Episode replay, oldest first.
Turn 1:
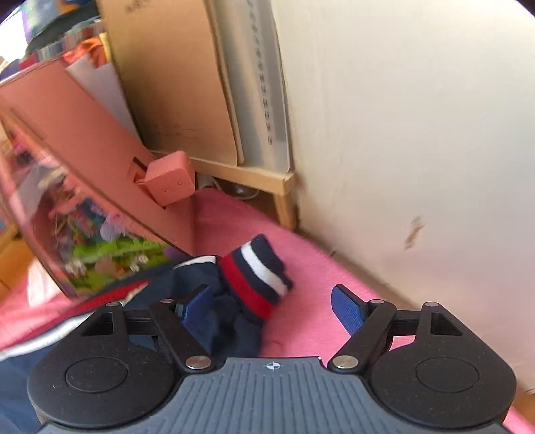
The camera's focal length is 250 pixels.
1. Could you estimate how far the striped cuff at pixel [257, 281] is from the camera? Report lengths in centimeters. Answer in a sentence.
It's roughly 17.2 cm from the lens.
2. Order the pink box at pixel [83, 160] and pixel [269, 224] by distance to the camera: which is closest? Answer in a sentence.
The pink box at pixel [83, 160] is closest.
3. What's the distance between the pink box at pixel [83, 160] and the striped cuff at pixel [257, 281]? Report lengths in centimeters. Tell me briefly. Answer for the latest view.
15.3 cm
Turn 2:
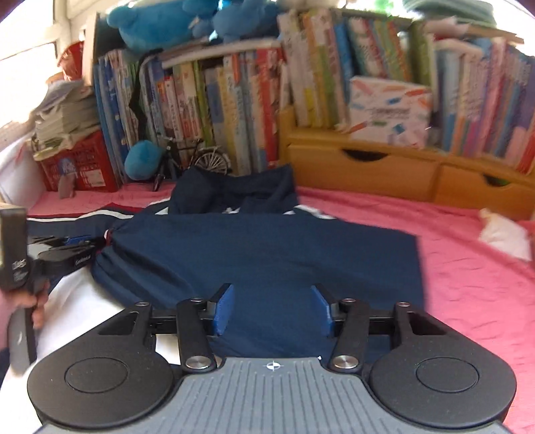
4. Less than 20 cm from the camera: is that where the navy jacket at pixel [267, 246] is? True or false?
false
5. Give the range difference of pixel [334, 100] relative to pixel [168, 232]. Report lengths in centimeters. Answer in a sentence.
It's 7.7 cm deeper.
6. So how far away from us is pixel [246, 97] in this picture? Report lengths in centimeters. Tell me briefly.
Maybe 36.6 cm.
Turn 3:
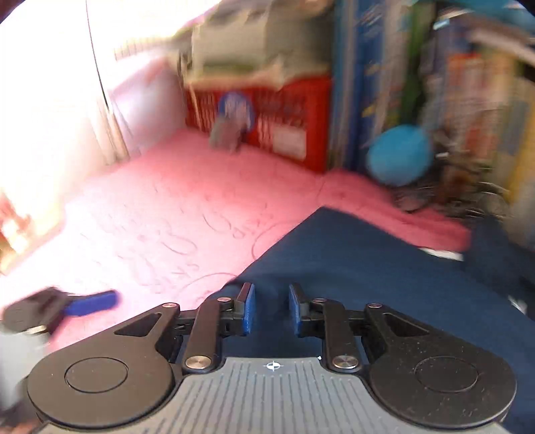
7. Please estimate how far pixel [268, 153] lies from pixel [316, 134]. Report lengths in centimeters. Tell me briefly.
About 8.8 cm, straight-line.
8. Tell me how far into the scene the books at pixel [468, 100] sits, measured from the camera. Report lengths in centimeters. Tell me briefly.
18.9 cm.
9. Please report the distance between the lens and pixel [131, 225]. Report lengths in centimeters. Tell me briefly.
Looks like 26.1 cm.
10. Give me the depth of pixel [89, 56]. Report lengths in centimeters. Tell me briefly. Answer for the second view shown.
Looks like 29.5 cm.
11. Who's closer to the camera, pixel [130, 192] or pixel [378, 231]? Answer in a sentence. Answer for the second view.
It looks like pixel [378, 231] is nearer.
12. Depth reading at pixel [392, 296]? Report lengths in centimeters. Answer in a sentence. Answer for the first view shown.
The camera is 17.2 cm from pixel [392, 296].
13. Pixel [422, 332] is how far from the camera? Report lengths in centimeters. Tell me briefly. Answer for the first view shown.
Roughly 6.5 cm from the viewpoint.
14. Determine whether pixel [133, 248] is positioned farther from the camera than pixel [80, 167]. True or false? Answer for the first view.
true
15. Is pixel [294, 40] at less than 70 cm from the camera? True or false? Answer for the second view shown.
true
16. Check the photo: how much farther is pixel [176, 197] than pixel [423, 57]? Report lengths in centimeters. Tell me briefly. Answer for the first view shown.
Around 12.5 cm, I think.
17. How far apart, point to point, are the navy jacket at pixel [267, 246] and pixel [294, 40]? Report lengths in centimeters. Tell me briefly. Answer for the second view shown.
Straight line: 32.4 cm.
